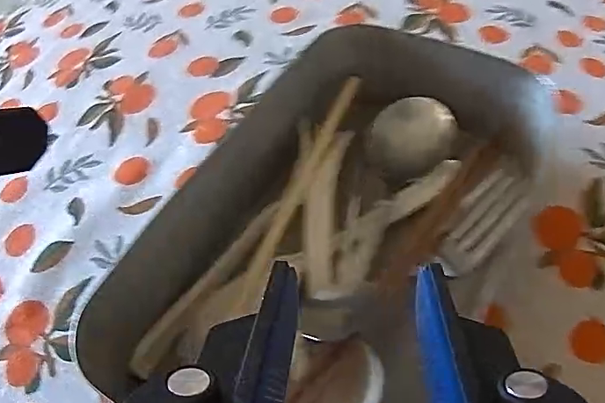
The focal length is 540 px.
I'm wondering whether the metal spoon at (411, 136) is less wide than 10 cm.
Yes

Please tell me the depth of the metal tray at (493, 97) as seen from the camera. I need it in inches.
About 10.3 in

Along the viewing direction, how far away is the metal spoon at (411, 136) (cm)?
About 26.7 cm

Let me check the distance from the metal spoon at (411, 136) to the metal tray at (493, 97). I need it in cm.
About 4.5 cm

